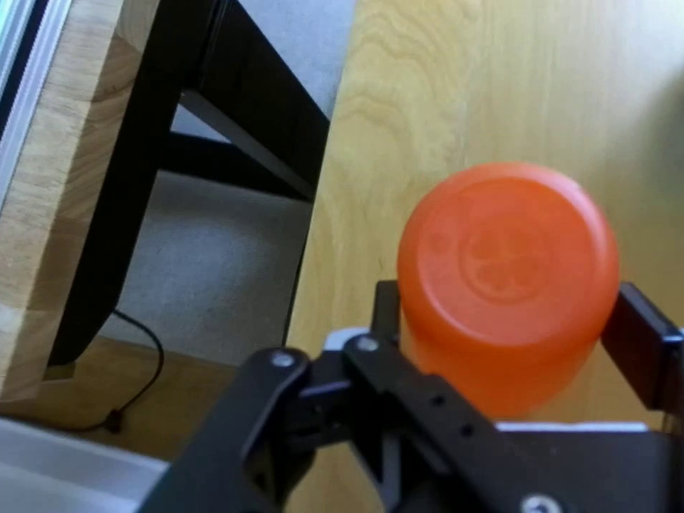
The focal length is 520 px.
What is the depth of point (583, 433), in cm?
9.5
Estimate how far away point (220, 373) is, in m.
1.088
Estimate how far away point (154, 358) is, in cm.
111.5
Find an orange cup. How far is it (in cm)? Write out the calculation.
Location: (510, 268)
Edges: (411, 215), (594, 342)
Size in pixels = sqrt((594 - 411)^2 + (342 - 215)^2) = 223 px
True size ≈ 5.7 cm
Depth = focal length * true size / size in pixels = 520 * 5.7 / 223 = 13.3 cm
